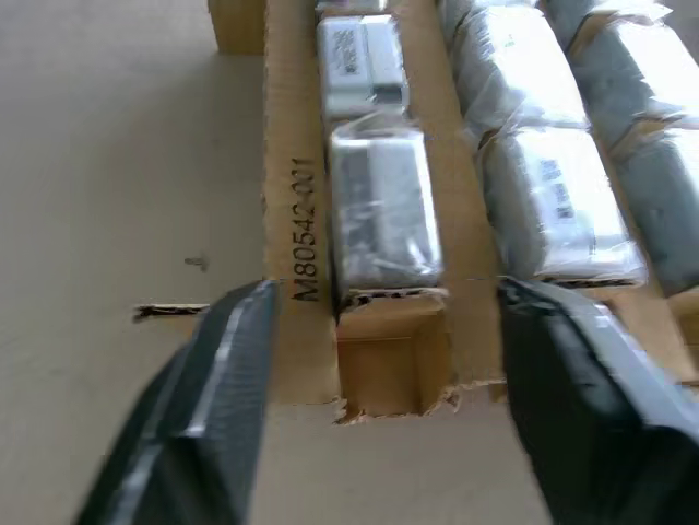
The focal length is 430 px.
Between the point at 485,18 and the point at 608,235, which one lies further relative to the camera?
the point at 485,18

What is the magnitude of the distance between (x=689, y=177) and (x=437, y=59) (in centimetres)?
8.2

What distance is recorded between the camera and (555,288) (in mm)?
92

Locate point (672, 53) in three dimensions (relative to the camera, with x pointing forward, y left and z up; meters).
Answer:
(0.133, -0.102, 0.065)

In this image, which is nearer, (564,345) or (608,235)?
(564,345)

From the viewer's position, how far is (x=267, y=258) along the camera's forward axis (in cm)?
10.7

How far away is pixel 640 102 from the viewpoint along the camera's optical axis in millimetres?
128

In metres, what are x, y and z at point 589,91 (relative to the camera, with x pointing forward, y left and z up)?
(0.142, -0.082, 0.057)

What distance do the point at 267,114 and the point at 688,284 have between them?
0.123 metres

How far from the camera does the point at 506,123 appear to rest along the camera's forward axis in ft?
0.398

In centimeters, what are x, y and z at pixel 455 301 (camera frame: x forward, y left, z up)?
(10.9, -2.8, -1.0)

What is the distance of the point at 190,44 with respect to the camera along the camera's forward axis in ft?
0.636

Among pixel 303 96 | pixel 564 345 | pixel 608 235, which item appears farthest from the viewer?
pixel 303 96

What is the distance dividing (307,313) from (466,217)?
0.052 meters

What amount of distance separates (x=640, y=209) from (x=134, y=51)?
0.207 meters

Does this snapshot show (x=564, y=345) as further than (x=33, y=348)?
No

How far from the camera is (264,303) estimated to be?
0.100 meters

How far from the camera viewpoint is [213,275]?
142mm

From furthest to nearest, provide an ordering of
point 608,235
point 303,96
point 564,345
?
point 303,96, point 608,235, point 564,345

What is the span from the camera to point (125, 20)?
0.650 feet

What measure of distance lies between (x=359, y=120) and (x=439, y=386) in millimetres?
71

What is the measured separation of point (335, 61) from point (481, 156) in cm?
5.0

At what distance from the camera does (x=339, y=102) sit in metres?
0.118
